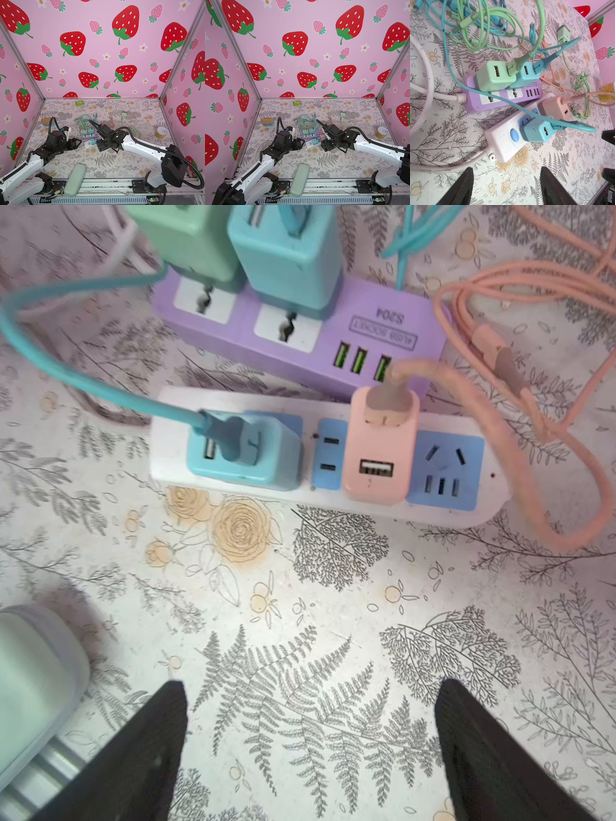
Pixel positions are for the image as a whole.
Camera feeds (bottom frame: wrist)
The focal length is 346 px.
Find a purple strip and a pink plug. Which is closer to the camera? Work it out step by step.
Purple strip: pixel (305, 332), depth ≈ 17.9 cm
Pink plug: pixel (379, 445), depth ≈ 12.9 cm
Comparison: 12.9 < 17.9
Closer to the camera: pink plug
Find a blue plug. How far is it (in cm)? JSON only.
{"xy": [246, 450], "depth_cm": 12.3}
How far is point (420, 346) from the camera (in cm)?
17.0
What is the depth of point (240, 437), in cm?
11.7
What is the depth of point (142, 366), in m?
0.228
